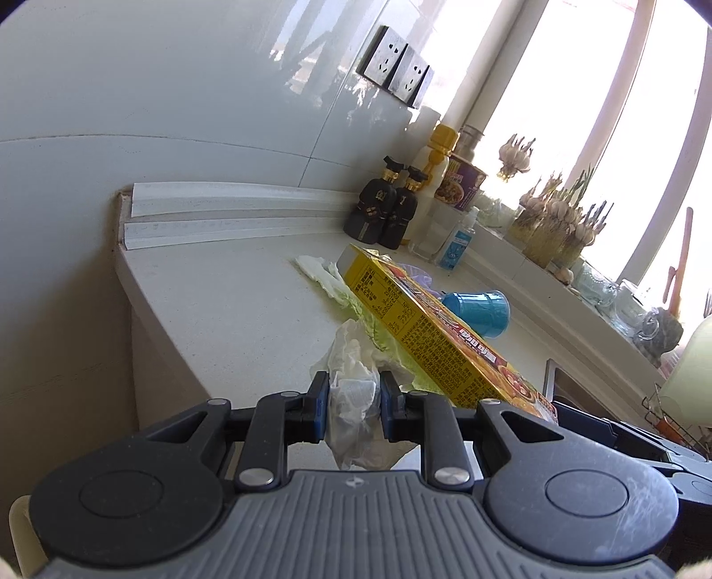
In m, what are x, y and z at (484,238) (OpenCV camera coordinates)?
(0.239, -0.121, 0.586)

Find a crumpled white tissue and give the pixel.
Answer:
(352, 383)

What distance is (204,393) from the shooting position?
19.1cm

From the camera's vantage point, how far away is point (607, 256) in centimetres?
53.4

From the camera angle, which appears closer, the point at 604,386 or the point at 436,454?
the point at 436,454

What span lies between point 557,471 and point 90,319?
15.16 inches

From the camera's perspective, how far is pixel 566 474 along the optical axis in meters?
0.051

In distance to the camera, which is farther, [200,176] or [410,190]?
[410,190]

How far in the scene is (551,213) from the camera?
52.2 cm

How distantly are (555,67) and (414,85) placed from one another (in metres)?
0.428

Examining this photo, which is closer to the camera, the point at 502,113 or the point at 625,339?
the point at 625,339

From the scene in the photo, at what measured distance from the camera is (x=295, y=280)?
357 millimetres

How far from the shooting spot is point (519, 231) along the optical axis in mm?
589

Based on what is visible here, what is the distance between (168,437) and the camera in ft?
0.225

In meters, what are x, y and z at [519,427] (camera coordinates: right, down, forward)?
(0.043, 0.035, 0.075)

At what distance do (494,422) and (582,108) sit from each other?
793 millimetres

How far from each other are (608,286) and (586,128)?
0.363 meters

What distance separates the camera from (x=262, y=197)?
0.364 metres

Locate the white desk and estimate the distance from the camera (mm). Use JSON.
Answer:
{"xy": [231, 307], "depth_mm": 275}
